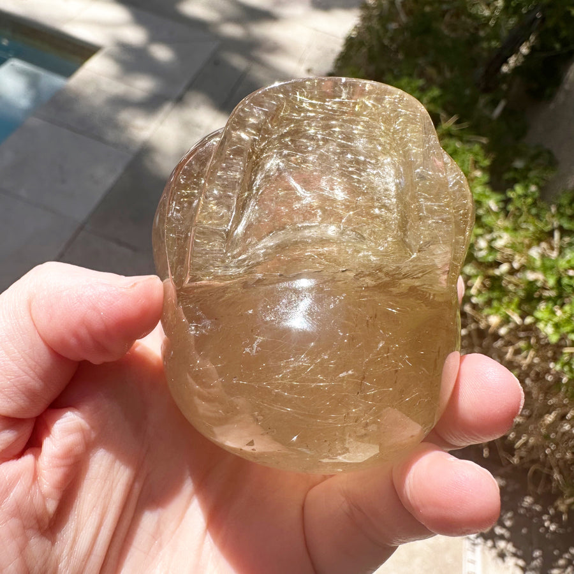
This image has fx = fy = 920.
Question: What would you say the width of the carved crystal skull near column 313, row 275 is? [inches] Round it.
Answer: 2

